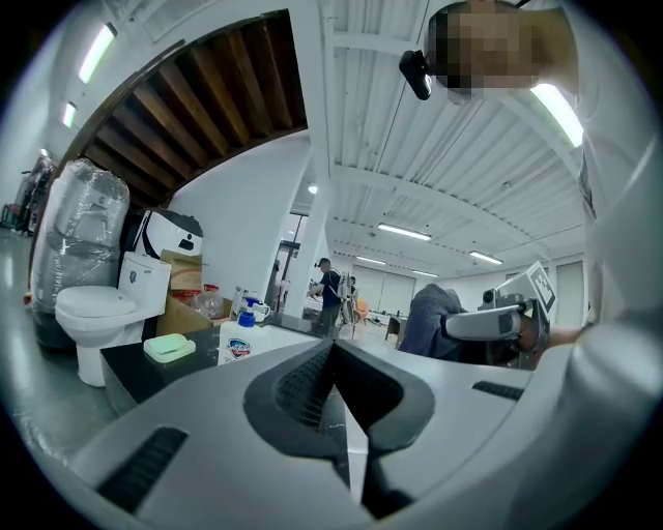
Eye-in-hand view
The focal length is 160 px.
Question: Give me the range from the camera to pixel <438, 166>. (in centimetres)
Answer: 164.5

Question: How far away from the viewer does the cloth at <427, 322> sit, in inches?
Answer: 5.4

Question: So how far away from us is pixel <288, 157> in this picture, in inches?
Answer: 60.8

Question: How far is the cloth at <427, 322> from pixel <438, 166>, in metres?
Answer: 2.441

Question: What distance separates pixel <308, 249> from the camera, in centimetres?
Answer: 225.2

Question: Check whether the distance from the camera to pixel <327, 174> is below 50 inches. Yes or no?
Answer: No

